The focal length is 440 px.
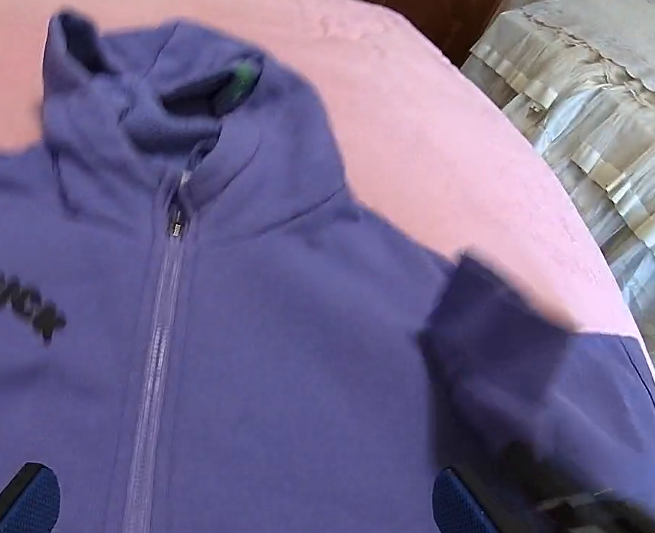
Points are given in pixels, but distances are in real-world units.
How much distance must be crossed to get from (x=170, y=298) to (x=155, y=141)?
12.1cm

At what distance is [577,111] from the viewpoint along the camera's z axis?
3.567ft

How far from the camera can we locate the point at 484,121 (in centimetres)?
69.0

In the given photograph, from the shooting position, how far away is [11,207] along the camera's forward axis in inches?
8.22

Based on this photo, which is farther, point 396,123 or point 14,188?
point 396,123

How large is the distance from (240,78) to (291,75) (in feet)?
0.154

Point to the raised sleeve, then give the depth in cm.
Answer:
(489, 328), 22.7 cm

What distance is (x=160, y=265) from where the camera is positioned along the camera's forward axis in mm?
226

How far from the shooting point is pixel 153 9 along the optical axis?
21.45 inches

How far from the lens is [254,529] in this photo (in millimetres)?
158

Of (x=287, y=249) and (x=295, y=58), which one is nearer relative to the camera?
(x=287, y=249)

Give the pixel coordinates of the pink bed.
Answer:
(459, 141)

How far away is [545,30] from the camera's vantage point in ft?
4.220

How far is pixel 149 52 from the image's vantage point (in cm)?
32.9

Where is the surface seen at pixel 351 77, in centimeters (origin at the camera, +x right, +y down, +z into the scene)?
(4.1, -25.6, 56.0)

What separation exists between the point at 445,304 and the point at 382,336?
0.140 ft

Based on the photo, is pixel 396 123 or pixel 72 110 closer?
pixel 72 110

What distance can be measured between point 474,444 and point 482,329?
0.067m

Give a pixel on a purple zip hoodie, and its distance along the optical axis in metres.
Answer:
(244, 429), 0.185 metres

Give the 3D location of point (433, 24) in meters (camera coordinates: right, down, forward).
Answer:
(0.675, -1.428, 2.270)
